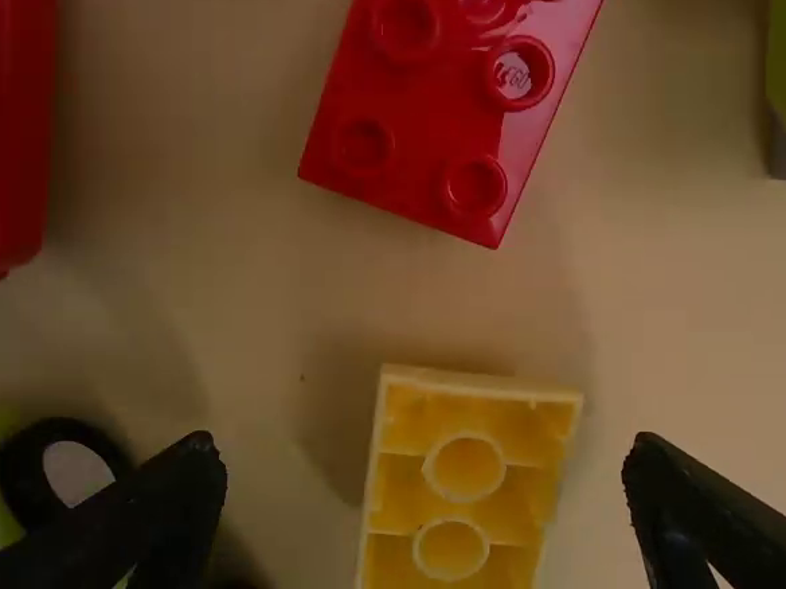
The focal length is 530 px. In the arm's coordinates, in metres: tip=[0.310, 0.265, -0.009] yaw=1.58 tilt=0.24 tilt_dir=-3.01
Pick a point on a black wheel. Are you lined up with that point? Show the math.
Black wheel: at (74, 469)
Spot straight below the gripper: (421, 461)
Offset right in the image ~ -0.062 m
Offset up in the image ~ 0.001 m
Image right, in the arm's axes = (cos(yaw), sin(yaw)) = (cos(1.58), sin(1.58)) = (-0.009, 1.000)
Image up, in the arm's axes = (-sin(yaw), cos(yaw)) = (-1.000, -0.009)
Move = offset right * image right + offset up * image up = -0.062 * (-0.009, 1.000) + 0.001 * (-1.000, -0.009) = (0.000, -0.062) m
New position = tip + move = (0.310, 0.265) + (0.000, -0.062) = (0.310, 0.203) m
Length of the move = sqrt(0.000**2 + (-0.062)**2) = 0.062 m
Lined up (within 0.02 m)? 0.062 >= 0.02, so no
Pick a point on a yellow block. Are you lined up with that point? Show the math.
Yellow block: at (461, 483)
Spot straight below the gripper: (421, 461)
Offset right in the image ~ 0.007 m
Offset up in the image ~ 0.000 m
Image right, in the arm's axes = (cos(yaw), sin(yaw)) = (cos(1.58), sin(1.58)) = (-0.009, 1.000)
Image up, in the arm's axes = (-sin(yaw), cos(yaw)) = (-1.000, -0.009)
Move = offset right * image right + offset up * image up = 0.007 * (-0.009, 1.000) + 0.000 * (-1.000, -0.009) = (0.000, 0.007) m
New position = tip + move = (0.310, 0.265) + (0.000, 0.007) = (0.310, 0.272) m
Length of the move = sqrt(0.000**2 + 0.007**2) = 0.007 m
Lined up (within 0.02 m)? 0.007 < 0.02, so yes
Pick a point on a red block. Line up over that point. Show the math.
Red block: at (461, 70)
Spot straight below the gripper: (421, 461)
Offset right in the image ~ 0.006 m
Offset up in the image ~ 0.066 m
Image right, in the arm's axes = (cos(yaw), sin(yaw)) = (cos(1.58), sin(1.58)) = (-0.009, 1.000)
Image up, in the arm's axes = (-sin(yaw), cos(yaw)) = (-1.000, -0.009)
Move = offset right * image right + offset up * image up = 0.006 * (-0.009, 1.000) + 0.066 * (-1.000, -0.009) = (-0.066, 0.005) m
New position = tip + move = (0.310, 0.265) + (-0.066, 0.005) = (0.244, 0.270) m
Length of the move = sqrt((-0.066)**2 + 0.005**2) = 0.066 m
Lined up before the move (within 0.02 m)? 0.066 >= 0.02, so no
